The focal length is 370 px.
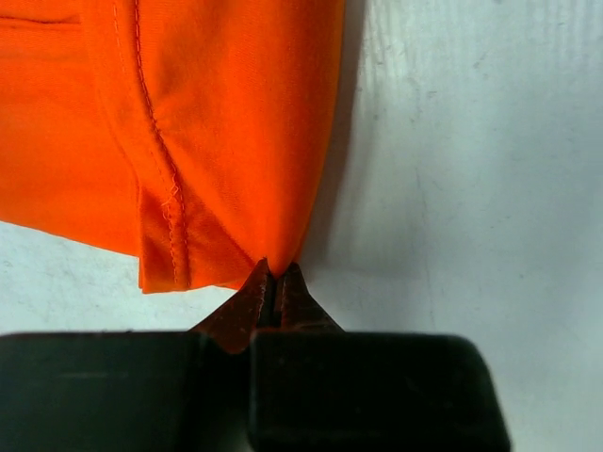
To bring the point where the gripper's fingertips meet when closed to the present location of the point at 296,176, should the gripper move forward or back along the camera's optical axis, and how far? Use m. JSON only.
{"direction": "back", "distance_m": 0.023}

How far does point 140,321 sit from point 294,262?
120mm

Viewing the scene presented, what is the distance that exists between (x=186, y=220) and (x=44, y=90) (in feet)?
0.28

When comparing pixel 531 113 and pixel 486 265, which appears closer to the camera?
pixel 531 113

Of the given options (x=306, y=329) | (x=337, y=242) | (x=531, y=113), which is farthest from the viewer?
(x=337, y=242)

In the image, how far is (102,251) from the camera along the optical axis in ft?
0.65

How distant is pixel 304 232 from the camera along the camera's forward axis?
144 mm

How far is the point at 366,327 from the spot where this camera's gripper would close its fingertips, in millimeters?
45

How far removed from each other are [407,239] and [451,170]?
29 millimetres

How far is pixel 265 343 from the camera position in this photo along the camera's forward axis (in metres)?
0.04

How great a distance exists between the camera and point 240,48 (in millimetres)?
117

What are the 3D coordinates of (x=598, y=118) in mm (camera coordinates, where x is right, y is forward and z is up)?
(82, 99, 30)

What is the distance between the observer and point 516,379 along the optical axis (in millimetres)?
143

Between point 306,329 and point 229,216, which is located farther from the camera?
point 229,216

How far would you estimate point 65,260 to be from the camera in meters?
0.21

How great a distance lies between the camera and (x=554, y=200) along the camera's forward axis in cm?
11.1

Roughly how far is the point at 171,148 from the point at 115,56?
0.04 metres

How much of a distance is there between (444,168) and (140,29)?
0.12 metres

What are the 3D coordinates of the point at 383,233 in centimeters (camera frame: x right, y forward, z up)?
(3.3, 13.6, -0.1)

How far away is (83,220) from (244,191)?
9.8 centimetres

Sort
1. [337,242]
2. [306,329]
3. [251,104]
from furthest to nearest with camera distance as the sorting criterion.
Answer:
[337,242], [251,104], [306,329]

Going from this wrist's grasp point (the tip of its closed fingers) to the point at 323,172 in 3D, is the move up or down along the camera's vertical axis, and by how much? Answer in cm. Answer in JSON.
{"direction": "up", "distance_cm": 3.7}

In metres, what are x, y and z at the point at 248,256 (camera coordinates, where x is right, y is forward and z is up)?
(-0.020, 0.159, -0.012)

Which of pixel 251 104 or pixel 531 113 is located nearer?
pixel 531 113

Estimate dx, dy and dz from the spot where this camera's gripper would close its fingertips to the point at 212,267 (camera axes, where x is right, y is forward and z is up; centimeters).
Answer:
(-3.1, 1.5, 0.0)

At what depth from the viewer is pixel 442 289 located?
0.14m

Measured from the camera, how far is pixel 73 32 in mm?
140
